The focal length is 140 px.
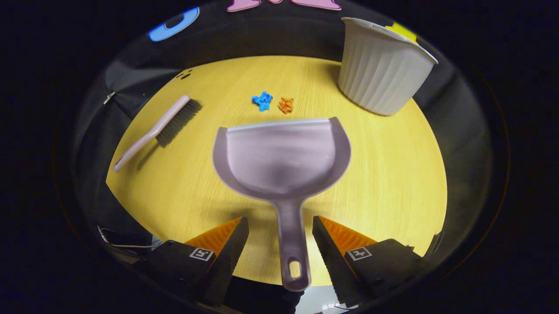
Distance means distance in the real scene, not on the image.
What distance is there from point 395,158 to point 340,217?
16.8 cm

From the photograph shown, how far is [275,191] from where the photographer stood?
0.629ft

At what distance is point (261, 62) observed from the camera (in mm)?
390

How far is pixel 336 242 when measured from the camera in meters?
0.085

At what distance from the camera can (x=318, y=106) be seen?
0.880 feet

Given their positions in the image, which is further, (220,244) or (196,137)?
(196,137)

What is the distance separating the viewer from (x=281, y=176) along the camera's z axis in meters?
0.203

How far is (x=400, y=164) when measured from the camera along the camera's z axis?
196mm

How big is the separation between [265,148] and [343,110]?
19.3 centimetres

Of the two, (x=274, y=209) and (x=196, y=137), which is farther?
(x=196, y=137)

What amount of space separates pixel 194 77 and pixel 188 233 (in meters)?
0.622

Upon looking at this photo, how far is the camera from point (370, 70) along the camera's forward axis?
0.165m

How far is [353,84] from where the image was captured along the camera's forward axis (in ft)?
0.751

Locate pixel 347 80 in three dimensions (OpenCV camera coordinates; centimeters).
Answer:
(14.9, -20.3, 23.6)

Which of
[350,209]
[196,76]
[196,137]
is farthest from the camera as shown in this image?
[196,76]

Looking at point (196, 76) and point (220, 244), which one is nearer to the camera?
point (220, 244)

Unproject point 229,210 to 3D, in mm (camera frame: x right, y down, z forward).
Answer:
(-76, 84, 186)

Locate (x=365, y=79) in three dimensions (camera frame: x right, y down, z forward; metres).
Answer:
(0.166, -0.179, 0.189)

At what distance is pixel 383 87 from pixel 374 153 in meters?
0.149

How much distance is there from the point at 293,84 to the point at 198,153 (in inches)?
11.25

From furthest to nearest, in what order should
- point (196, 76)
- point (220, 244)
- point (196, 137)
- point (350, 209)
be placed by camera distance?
1. point (196, 76)
2. point (196, 137)
3. point (350, 209)
4. point (220, 244)

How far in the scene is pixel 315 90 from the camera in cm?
29.3

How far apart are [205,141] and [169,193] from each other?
141 mm
